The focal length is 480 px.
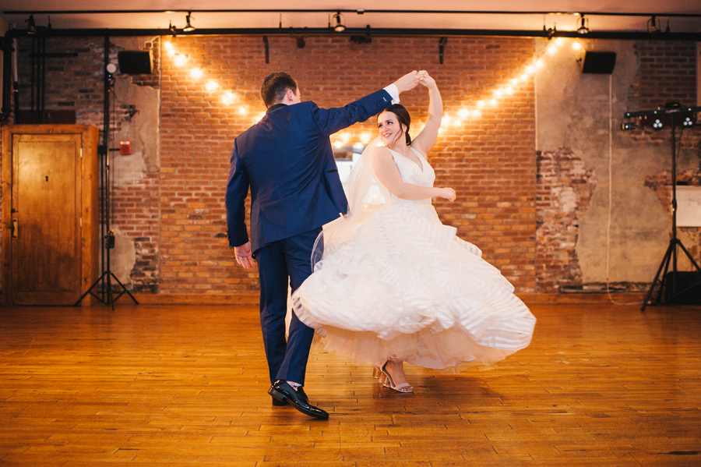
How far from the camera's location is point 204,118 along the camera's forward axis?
19.6 feet

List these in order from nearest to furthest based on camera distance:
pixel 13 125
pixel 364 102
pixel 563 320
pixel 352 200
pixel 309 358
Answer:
pixel 364 102 → pixel 352 200 → pixel 309 358 → pixel 563 320 → pixel 13 125

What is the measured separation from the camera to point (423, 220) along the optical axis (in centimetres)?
260

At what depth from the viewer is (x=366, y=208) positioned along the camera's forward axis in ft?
8.89

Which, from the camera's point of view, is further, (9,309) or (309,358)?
(9,309)

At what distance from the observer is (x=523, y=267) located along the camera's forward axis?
5.99 meters

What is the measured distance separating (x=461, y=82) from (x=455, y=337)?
14.2 feet

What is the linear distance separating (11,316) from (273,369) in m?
4.04

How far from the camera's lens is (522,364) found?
3148 millimetres

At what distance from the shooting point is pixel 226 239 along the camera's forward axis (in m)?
5.95

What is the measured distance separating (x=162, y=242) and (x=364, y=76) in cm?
326

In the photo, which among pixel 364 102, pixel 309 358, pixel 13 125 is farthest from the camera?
pixel 13 125

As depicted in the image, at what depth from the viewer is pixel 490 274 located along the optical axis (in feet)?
7.95

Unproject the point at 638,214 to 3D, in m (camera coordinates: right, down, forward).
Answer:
(3.61, -0.24, 6.04)

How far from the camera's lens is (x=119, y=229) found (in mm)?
5988

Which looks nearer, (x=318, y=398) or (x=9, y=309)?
(x=318, y=398)

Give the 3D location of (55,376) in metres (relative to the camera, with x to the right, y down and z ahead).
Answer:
(-1.75, 0.85, 2.86)

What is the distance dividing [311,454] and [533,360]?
2.01 meters

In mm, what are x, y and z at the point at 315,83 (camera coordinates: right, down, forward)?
(-430, -1865, 5961)

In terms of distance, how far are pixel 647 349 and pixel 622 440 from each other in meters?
1.97

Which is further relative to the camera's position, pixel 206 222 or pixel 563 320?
pixel 206 222

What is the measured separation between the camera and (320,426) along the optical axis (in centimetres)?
208

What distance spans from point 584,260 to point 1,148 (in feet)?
24.1
